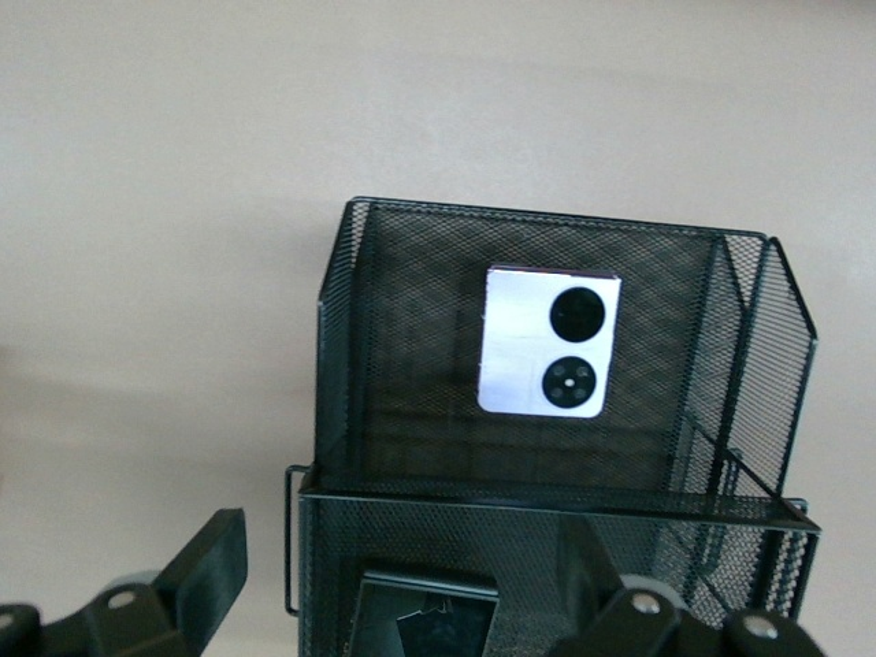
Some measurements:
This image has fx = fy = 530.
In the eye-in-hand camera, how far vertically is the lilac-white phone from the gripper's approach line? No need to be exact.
4 cm up

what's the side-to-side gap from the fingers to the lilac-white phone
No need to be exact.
7 cm to the right

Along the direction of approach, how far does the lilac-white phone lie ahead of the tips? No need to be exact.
14 cm

